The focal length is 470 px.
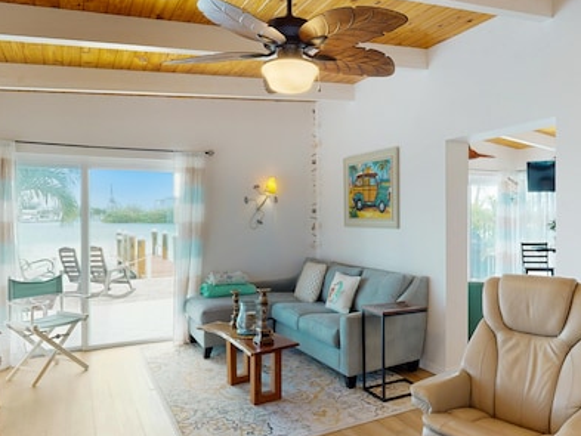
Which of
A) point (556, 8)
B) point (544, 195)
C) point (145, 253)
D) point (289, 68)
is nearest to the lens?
point (289, 68)

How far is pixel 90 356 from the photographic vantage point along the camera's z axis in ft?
16.8

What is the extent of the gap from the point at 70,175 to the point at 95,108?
78cm

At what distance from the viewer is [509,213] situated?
7026 millimetres

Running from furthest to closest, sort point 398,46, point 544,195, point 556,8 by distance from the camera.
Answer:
point 544,195 → point 398,46 → point 556,8

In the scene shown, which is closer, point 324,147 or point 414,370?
point 414,370

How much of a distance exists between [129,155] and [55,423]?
9.98 ft

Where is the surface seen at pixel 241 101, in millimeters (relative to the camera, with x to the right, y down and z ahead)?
(-577, -1431, 5999)

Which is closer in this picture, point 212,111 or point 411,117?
point 411,117

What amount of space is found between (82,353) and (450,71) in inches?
186

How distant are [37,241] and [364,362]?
12.2 ft

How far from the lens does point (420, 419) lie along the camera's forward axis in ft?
10.6

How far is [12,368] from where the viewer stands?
4.75 meters

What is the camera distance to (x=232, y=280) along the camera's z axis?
18.2 ft

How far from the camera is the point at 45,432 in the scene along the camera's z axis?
129 inches

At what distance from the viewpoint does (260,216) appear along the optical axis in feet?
19.9

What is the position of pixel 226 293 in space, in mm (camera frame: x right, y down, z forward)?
(-712, 875, 5388)

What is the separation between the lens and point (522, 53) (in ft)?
10.9

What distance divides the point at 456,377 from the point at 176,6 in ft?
9.77

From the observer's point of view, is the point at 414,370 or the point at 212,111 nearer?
the point at 414,370

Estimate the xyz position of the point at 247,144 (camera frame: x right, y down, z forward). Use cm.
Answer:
(-51, -91, 603)

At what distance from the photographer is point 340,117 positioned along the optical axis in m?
5.75

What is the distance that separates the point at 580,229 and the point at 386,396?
6.39 feet
